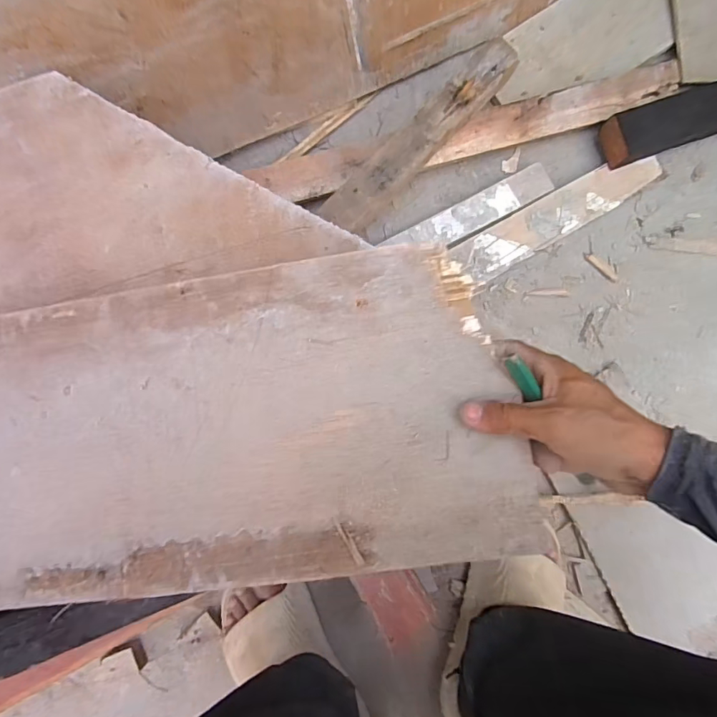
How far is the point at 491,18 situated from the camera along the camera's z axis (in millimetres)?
722

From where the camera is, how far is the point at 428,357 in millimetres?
363

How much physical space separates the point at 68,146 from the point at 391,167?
0.376 meters

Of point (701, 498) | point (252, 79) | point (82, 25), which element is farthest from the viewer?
point (252, 79)

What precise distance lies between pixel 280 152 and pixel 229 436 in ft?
1.725

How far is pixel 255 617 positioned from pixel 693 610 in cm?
60.4

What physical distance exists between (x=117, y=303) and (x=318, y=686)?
48.2 centimetres

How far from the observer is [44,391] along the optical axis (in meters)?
0.399

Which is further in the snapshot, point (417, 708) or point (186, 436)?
point (417, 708)

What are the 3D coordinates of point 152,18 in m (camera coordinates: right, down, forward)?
(-0.237, -0.393, 0.533)

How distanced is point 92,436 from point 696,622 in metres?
0.802

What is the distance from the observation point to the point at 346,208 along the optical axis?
598 mm

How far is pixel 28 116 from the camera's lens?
1.690 feet

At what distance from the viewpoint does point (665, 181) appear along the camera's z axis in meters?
0.745

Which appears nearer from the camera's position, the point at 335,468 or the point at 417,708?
the point at 335,468

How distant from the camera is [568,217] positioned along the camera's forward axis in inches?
28.04

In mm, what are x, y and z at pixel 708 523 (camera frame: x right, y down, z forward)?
(218, 103, 288)

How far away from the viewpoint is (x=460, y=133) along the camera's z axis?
26.81 inches

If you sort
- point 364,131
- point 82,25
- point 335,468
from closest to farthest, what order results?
point 335,468
point 82,25
point 364,131

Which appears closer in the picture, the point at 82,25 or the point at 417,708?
the point at 82,25

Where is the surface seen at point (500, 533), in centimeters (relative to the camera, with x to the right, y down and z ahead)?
(10.4, 12.8, 33.7)

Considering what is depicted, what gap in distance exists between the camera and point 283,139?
73.1 cm

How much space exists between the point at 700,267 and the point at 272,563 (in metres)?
0.767
